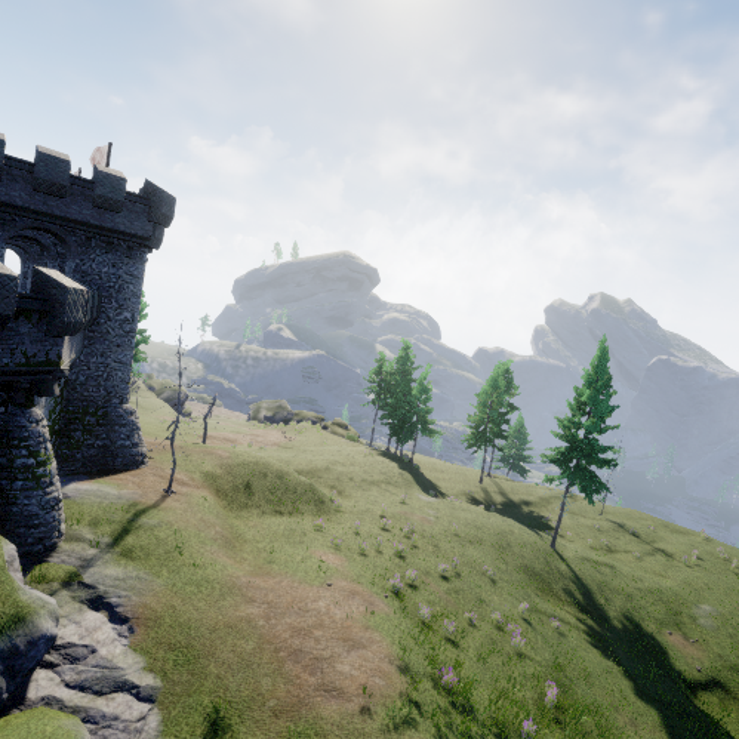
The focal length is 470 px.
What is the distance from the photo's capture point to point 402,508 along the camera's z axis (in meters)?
33.8

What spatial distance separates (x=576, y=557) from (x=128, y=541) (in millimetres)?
29031

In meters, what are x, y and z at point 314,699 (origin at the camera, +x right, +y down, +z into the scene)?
(-1.51, 9.20, 13.29)

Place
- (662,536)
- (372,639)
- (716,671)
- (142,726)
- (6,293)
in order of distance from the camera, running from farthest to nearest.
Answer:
(662,536) → (716,671) → (372,639) → (6,293) → (142,726)

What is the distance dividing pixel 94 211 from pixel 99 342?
22.8 feet

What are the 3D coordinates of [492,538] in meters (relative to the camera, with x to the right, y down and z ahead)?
(8.28, 11.36, 31.86)

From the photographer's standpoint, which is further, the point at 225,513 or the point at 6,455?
the point at 225,513

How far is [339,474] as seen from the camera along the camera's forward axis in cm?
3866

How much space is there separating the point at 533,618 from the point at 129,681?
18.5 m

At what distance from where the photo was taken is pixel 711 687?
79.6ft

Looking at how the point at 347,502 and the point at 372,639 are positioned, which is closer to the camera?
the point at 372,639

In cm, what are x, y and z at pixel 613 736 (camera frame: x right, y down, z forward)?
(927, 1392, 1802)

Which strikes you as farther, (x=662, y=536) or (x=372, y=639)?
(x=662, y=536)

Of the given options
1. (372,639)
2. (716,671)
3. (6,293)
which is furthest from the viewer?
(716,671)

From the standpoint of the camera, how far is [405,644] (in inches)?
667

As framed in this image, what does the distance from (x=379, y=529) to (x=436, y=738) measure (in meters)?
16.6

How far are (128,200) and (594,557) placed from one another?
38.4m

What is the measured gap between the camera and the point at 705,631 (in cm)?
2825

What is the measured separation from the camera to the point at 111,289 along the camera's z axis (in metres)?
26.1

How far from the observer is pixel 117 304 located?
86.6ft

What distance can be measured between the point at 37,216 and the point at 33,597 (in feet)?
59.5

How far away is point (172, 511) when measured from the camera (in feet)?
73.0

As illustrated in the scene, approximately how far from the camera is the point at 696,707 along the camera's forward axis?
74.2 ft
